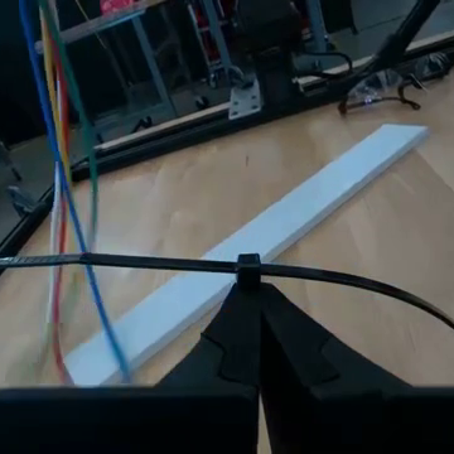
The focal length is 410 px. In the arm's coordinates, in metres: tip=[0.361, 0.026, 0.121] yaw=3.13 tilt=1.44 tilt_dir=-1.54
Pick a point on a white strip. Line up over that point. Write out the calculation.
White strip: at (183, 300)
Where the gripper would land: (261, 302)
Error right in the image ≈ -0.079 m
Error up in the image ≈ 0.165 m
Image right, in the arm's axes = (cos(yaw), sin(yaw)) = (cos(3.13), sin(3.13)) = (-1.000, 0.012)
Image up, in the arm's axes = (-sin(yaw), cos(yaw)) = (-0.012, -1.000)
Move = error right × image right + error up × image up = -0.079 × (-1.000, 0.012) + 0.165 × (-0.012, -1.000) = (0.077, -0.166) m
New position = tip + move = (0.361, 0.026) + (0.077, -0.166) = (0.438, -0.140) m
Length of the move = √(0.077² + (-0.166)²) = 0.183 m
Lined up to begin with (within 0.02 m)? 0.183 ≥ 0.02, so no
